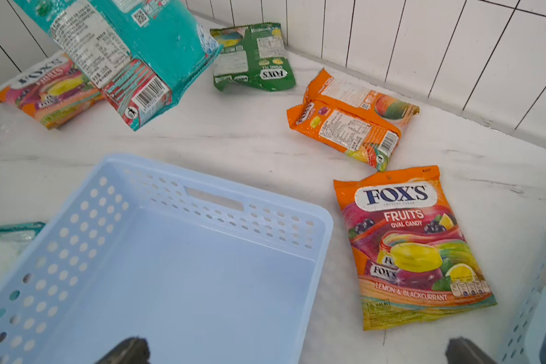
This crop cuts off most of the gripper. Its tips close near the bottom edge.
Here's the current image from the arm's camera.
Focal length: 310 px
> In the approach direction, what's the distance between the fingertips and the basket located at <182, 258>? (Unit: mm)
207
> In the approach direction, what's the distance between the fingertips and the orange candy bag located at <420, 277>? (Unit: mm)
175
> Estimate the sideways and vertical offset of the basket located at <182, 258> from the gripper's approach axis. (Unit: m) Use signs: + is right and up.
(-0.130, -0.139)
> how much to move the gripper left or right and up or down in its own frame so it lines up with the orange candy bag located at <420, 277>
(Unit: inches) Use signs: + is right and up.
(4.9, -5.2)
